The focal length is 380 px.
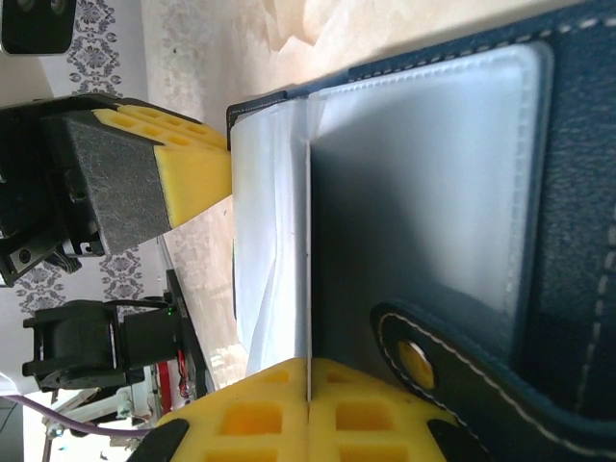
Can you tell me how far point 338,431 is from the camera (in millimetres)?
61

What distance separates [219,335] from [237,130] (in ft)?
0.60

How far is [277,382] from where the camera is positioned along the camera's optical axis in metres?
0.08

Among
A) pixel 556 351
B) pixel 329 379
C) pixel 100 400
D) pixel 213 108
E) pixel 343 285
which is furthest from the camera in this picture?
pixel 100 400

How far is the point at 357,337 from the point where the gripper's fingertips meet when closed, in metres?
0.02

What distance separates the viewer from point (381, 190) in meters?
0.08

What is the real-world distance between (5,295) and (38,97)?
0.59 m

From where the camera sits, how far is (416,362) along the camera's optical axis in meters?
0.07

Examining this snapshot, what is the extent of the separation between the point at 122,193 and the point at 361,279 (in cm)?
10.7

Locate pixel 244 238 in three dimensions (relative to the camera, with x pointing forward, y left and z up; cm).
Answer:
(15.0, 2.5, -0.1)

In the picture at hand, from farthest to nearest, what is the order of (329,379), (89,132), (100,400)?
(100,400) → (89,132) → (329,379)

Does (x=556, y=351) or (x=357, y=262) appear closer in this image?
(x=556, y=351)

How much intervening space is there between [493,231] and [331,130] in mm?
52

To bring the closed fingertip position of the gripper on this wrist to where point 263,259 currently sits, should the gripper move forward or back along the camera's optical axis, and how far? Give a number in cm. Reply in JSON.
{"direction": "forward", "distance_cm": 4.3}

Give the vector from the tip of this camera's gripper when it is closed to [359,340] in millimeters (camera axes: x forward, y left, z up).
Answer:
(7, -13, 8)

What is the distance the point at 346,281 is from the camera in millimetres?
103

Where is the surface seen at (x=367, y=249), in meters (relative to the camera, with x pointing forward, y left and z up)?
(0.093, -0.014, -0.004)

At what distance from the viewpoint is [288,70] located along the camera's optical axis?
0.412 feet

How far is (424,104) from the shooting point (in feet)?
0.23

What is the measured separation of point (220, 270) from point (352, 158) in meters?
0.18

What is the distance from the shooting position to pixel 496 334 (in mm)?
62

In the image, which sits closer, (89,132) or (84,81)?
(89,132)

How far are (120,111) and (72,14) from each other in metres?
0.04

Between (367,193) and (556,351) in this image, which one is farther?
(367,193)

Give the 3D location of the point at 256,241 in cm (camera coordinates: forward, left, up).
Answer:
(14.0, 1.9, -0.2)

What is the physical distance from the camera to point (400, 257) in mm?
82

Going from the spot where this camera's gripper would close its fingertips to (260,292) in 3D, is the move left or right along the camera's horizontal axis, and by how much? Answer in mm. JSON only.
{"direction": "left", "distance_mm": 18}
